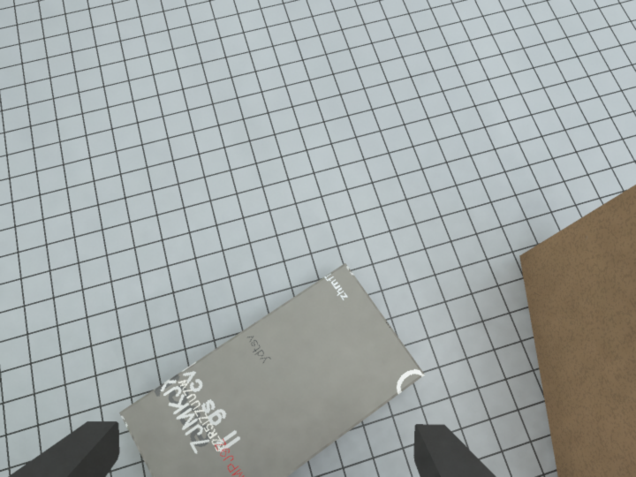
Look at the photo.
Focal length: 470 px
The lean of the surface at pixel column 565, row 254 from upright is 0°.
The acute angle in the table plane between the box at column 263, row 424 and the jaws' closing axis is 35°.
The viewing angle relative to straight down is 17°.
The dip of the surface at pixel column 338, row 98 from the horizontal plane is 0°.
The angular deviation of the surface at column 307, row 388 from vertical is 90°.
